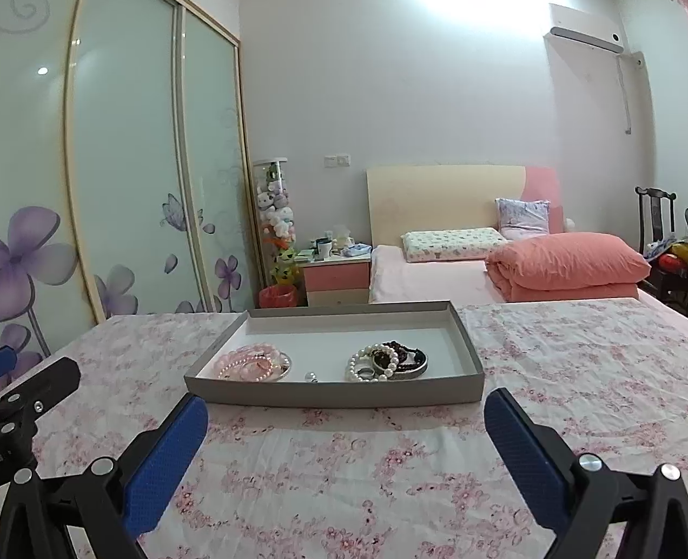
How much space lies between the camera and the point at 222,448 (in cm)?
27.7

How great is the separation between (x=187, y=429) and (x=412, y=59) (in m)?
2.70

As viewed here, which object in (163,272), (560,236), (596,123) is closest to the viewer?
(560,236)

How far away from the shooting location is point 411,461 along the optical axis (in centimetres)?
24.8

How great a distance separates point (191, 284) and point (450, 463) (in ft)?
5.68

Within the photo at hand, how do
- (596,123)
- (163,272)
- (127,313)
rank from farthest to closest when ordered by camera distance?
(596,123) > (163,272) > (127,313)

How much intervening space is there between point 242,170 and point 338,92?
937mm

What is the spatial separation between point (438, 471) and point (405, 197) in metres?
2.25

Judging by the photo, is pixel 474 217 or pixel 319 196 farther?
pixel 319 196

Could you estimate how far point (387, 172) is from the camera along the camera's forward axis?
2310mm

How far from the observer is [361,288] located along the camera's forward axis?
7.356 ft

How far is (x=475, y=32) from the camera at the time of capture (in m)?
1.95

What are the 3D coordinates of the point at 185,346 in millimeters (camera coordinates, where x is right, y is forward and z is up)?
(-266, 507, -109)

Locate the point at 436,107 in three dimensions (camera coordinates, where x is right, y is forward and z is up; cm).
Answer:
(67.6, 217.9, 127.9)

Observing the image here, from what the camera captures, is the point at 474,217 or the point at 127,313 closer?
the point at 127,313

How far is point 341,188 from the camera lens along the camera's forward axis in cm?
243.3

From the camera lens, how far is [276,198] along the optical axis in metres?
2.30

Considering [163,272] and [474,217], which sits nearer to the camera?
[163,272]

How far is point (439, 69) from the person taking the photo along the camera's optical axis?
208.9 cm

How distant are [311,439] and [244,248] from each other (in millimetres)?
2245

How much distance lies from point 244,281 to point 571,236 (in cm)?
207.3

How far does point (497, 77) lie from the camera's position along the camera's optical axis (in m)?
2.04

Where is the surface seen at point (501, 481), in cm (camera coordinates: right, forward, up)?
(12.5, 20.6, -15.8)
